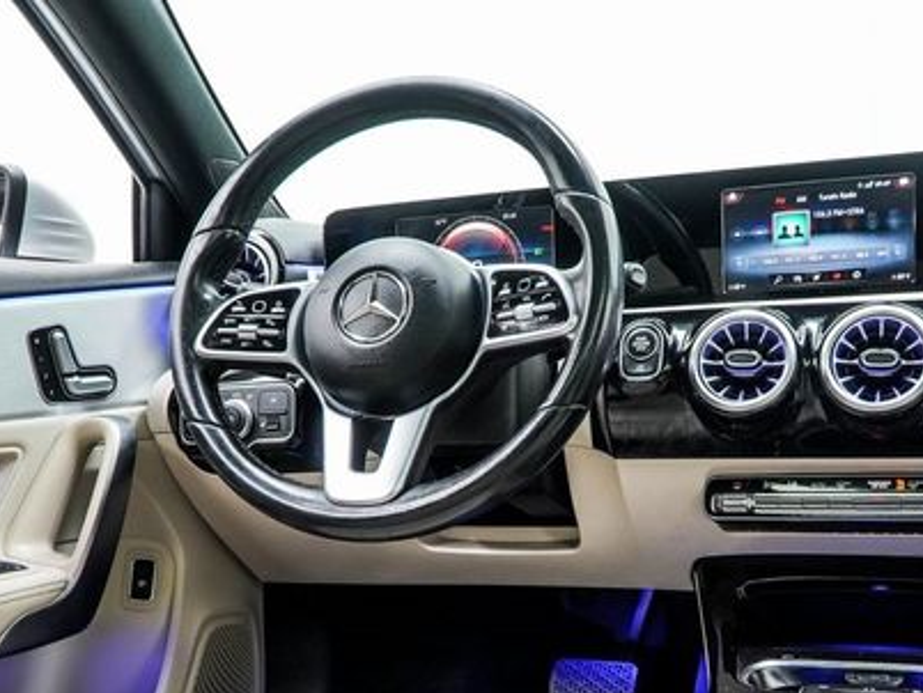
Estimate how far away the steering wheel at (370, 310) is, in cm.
86.3
